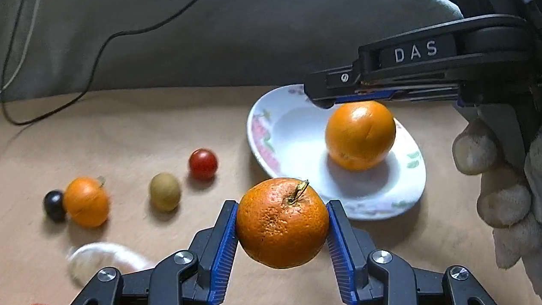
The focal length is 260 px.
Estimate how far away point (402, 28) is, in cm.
32.6
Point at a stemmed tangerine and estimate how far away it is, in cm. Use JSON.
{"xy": [283, 222], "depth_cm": 9.6}
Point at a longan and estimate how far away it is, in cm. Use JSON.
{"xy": [165, 191], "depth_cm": 16.8}
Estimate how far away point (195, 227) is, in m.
0.172
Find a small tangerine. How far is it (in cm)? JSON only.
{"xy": [86, 201], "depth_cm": 13.3}
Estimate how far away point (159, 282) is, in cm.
6.1
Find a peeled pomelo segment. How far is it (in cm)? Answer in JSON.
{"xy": [99, 256], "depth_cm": 11.6}
